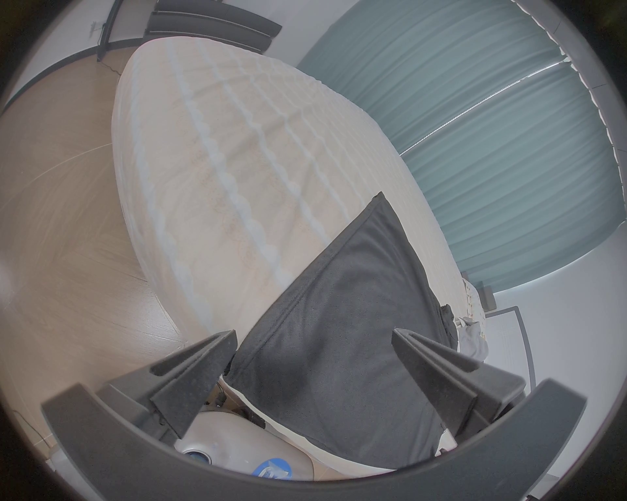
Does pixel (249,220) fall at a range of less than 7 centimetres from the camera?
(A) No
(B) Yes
(A) No

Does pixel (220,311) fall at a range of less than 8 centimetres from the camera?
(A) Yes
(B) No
(B) No

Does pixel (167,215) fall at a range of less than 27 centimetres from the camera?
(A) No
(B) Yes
(B) Yes

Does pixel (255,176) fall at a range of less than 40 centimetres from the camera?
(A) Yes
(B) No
(A) Yes

